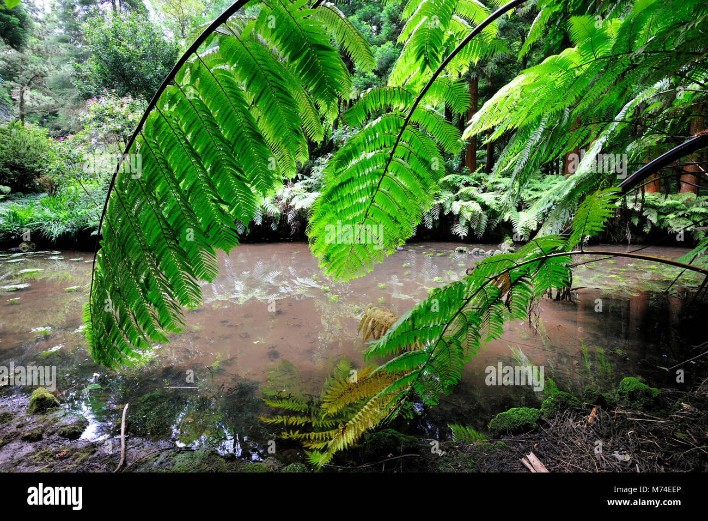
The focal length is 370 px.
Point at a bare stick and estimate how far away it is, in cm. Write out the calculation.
Pixel: (122, 440)
Endpoints: (117, 471), (126, 403)
Apparent size = √((126 - 117)² + (471 - 403)²) = 69 px
Actual size ≈ 32.0 cm
Distance from the camera = focal length × actual size / apparent size = 370 × 32.0 / 69 = 171.6 cm
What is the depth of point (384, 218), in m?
1.139
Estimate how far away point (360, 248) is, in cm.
114.1
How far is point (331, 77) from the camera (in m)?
0.915
